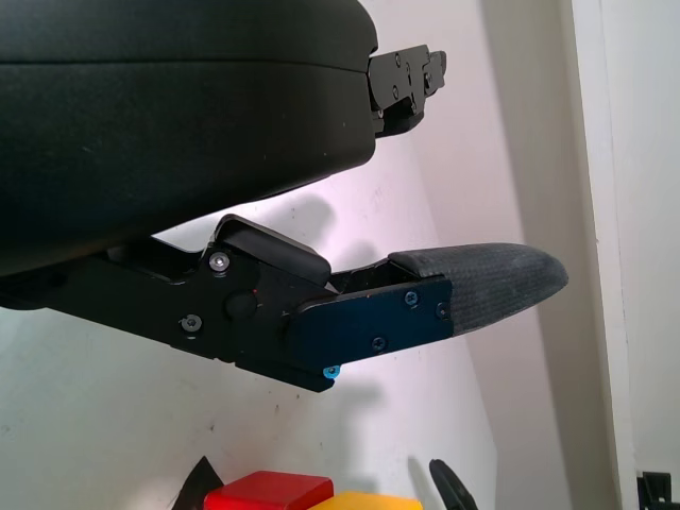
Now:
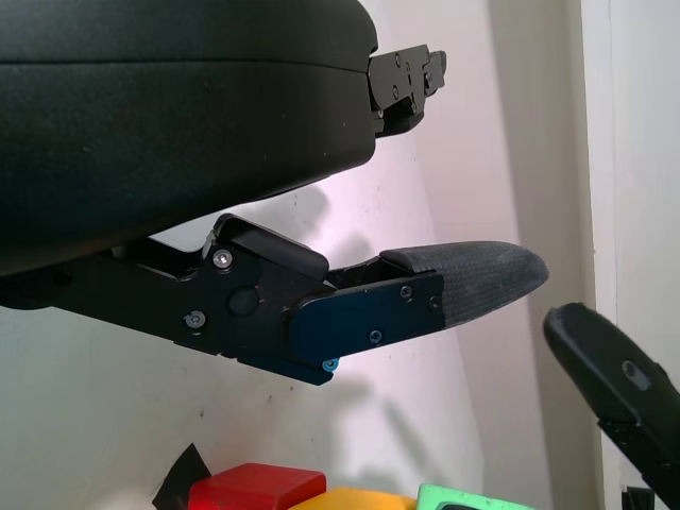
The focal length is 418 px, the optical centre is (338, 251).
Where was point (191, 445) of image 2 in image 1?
[203, 458]
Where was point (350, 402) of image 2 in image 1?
[359, 405]
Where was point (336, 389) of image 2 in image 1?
[344, 393]
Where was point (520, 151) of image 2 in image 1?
[518, 147]
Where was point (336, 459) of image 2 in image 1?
[351, 461]
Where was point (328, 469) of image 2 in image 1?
[343, 471]
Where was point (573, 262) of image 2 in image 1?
[578, 255]
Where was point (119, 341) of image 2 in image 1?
[129, 362]
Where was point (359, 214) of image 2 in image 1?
[360, 219]
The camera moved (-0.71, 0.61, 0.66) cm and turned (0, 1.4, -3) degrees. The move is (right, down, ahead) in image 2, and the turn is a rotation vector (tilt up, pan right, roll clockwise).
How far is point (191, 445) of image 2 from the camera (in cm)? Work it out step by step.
Same point in image 1: (203, 458)
Lens distortion: small
With the camera's turn undone = (203, 458) rotated by (0, -1.4, 3) degrees = (181, 452)
Shift in x = 181 - 191 = -10 px
Pixels from centre = 181 - 338 = -157 px
Depth = (focal length · move right - pixels from centre · move ahead) / shift = (418 · (-0.71) - (-157) · 0.66) / (-10) = (-296.78 - (-103.62)) / (-10) = -193.16 / (-10) = 19.3 cm
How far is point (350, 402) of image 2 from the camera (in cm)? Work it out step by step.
Same point in image 1: (359, 405)
Lens distortion: small
With the camera's turn undone = (359, 405) rotated by (0, -1.4, 3) degrees = (341, 406)
Shift in x = 341 - 350 = -9 px, too small to triangulate
Depth ≈ 33.8 cm
